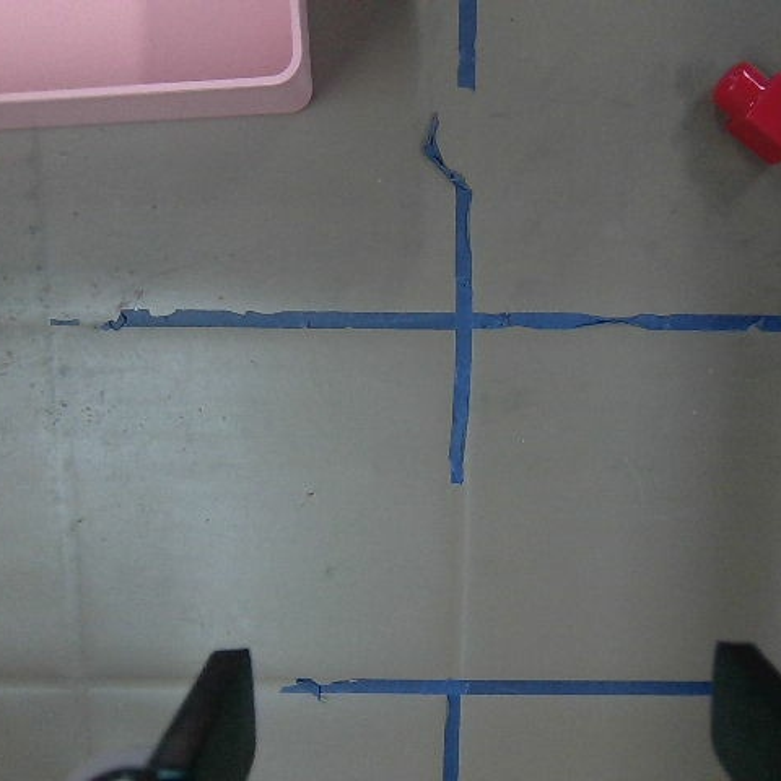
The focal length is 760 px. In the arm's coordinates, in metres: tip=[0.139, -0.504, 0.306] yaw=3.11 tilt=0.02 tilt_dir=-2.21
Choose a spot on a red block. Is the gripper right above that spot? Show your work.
Red block: pixel (775, 117)
Spot straight below the gripper: (440, 443)
Offset right in the image ≈ 0.183 m
Offset up in the image ≈ 0.182 m
Image right, in the arm's axes = (cos(yaw), sin(yaw)) = (cos(3.11), sin(3.11)) = (-1.000, 0.032)
Image up, in the arm's axes = (-sin(yaw), cos(yaw)) = (-0.032, -1.000)
Move = offset right × image right + offset up × image up = 0.183 × (-1.000, 0.032) + 0.182 × (-0.032, -1.000) = (-0.189, -0.176) m
New position = tip + move = (0.139, -0.504) + (-0.189, -0.176) = (-0.050, -0.680) m
Distance to move = √((-0.189)² + (-0.176)²) = 0.258 m
Lined up (within 0.02 m)? 0.258 ≥ 0.02, so no
